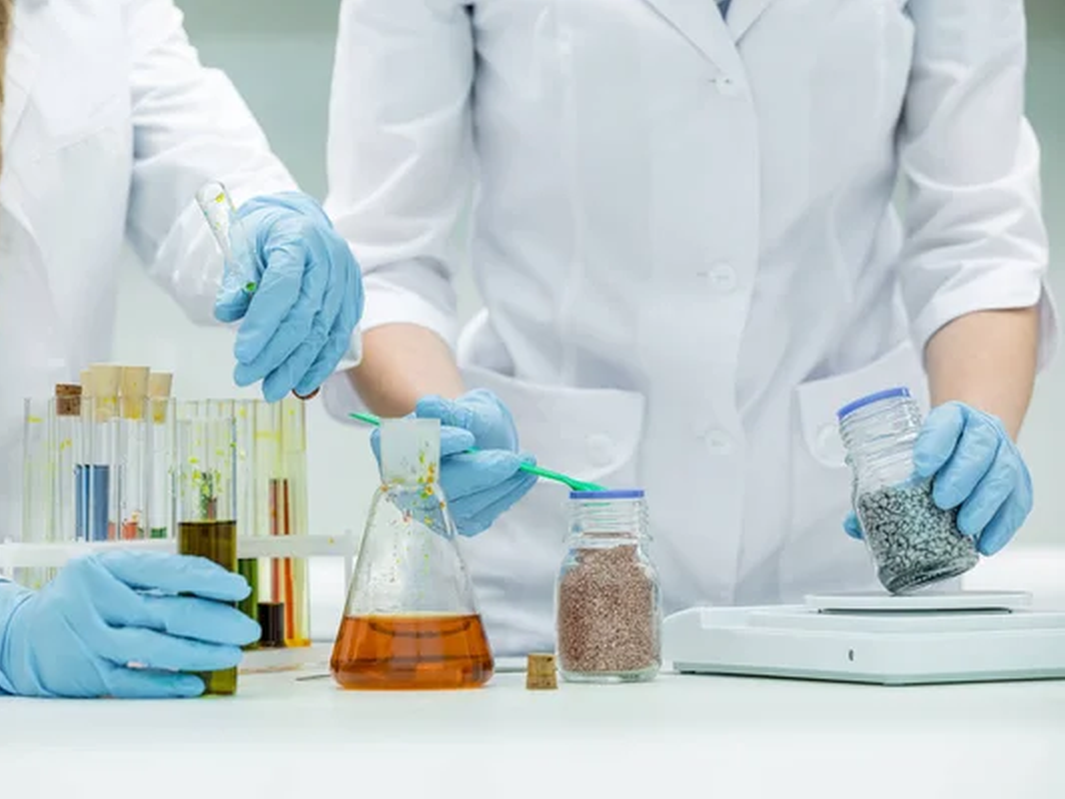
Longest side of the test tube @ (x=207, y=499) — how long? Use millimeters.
~186 millimeters.

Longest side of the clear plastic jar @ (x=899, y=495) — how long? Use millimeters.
~127 millimeters.

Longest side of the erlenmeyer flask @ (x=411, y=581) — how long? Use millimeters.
~163 millimeters.

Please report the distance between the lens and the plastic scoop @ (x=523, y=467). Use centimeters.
~170.8 centimeters.

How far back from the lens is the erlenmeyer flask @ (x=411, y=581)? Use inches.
~59.7 inches.

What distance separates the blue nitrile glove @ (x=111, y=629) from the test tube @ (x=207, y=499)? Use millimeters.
~158 millimeters.

